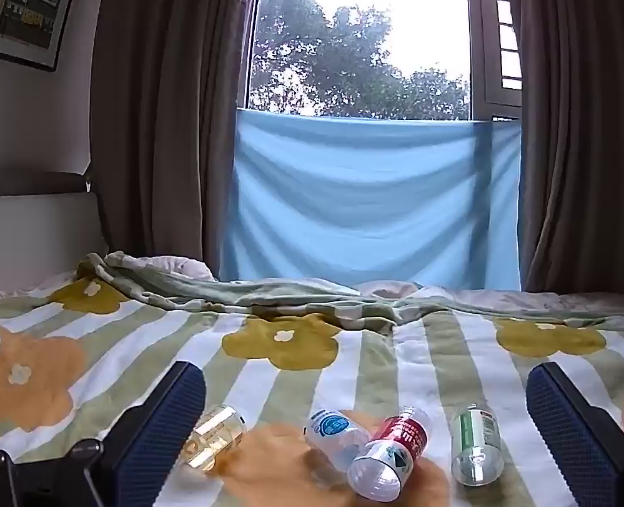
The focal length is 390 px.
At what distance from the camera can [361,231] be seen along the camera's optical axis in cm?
134.1

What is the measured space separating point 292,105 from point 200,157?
401 millimetres

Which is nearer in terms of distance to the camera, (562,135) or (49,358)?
(49,358)

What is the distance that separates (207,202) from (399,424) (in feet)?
3.435

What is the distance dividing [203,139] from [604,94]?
136.8 centimetres

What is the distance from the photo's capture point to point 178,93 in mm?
1138

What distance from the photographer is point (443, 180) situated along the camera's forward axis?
4.185 feet

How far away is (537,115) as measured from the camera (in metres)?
1.025

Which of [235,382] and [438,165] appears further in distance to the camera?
[438,165]

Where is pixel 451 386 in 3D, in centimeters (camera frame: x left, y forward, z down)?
(-22.6, 57.5, 22.1)

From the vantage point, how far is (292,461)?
1.416 ft

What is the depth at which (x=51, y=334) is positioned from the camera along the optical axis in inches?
24.81

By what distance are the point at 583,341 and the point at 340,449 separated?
553 mm

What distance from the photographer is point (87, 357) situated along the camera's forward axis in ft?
2.016

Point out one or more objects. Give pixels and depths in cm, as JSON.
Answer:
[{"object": "blue cup", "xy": [335, 434], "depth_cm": 40.9}]

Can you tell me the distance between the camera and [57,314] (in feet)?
2.386

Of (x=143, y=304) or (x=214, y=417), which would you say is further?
(x=143, y=304)

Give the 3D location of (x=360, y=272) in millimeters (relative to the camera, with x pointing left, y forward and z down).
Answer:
(-170, 1353, 69)
